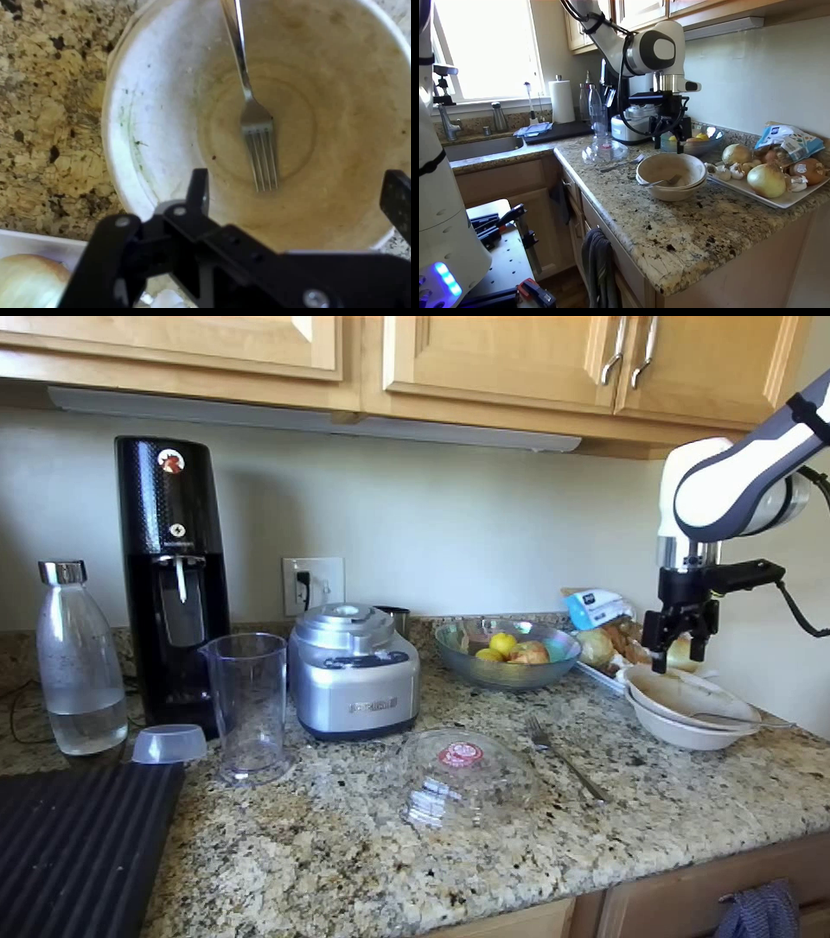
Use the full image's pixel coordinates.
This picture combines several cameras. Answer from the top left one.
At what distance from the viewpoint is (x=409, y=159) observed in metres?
0.183

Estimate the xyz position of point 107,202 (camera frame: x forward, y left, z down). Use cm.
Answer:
(32.9, 9.7, 4.8)

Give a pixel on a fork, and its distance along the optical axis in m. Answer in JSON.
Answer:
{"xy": [256, 117], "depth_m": 0.240}

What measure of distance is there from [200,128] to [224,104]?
28mm

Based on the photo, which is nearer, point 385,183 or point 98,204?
point 385,183

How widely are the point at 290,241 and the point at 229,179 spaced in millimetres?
71

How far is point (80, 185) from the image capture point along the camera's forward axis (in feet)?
1.080

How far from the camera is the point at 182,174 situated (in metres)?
0.264

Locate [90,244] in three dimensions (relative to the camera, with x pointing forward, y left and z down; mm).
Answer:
(100, 34, 27)

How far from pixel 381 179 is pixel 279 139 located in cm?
8.2

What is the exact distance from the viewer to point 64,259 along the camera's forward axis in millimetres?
327

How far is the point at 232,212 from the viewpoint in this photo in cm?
26.4

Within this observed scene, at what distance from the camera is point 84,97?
30.3 centimetres

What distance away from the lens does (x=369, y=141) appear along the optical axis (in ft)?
0.707

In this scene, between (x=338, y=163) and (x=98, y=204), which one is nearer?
(x=338, y=163)

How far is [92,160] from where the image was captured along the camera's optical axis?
0.319 metres

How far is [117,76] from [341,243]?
0.610ft

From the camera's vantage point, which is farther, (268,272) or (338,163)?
(338,163)
